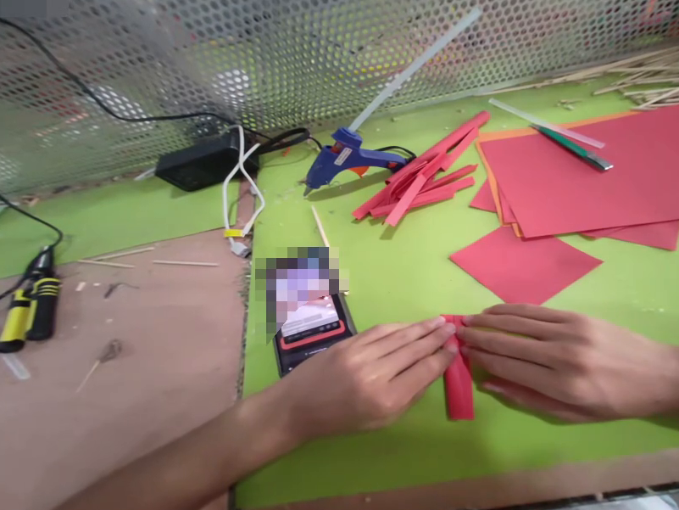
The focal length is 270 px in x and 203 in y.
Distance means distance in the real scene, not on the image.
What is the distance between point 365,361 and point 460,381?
0.293 feet

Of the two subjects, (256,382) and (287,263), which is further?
(287,263)

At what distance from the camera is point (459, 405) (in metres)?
0.193

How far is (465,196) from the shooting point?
304 mm

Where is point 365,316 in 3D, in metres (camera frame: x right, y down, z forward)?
(0.027, 0.082, 0.269)

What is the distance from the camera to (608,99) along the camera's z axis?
1.005 feet

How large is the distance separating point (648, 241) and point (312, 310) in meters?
0.352

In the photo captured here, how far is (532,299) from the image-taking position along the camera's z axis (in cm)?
21.5

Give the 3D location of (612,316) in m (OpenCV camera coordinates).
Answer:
(0.237, 0.071, 0.183)

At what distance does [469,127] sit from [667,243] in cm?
30.2

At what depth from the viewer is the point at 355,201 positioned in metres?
0.363

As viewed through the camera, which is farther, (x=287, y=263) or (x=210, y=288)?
(x=210, y=288)

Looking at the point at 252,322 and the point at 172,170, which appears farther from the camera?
the point at 172,170

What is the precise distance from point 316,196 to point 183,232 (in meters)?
0.219

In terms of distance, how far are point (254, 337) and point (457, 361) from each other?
205 millimetres

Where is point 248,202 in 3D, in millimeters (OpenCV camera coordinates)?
(-128, -103, 446)

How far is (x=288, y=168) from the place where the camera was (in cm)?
43.8

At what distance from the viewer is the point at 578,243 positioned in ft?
0.743

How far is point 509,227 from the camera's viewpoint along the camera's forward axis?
0.862ft

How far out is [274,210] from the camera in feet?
1.300

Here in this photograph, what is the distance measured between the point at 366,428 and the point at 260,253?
26.2cm
